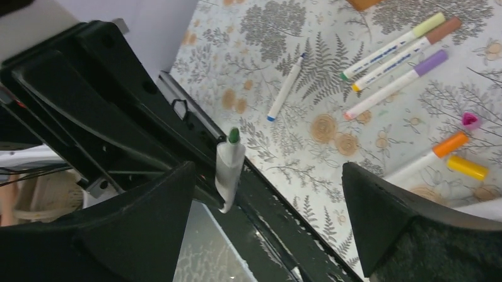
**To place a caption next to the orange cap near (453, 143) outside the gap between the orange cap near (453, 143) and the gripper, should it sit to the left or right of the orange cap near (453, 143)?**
Right.

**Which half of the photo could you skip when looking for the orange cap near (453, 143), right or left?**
Left.

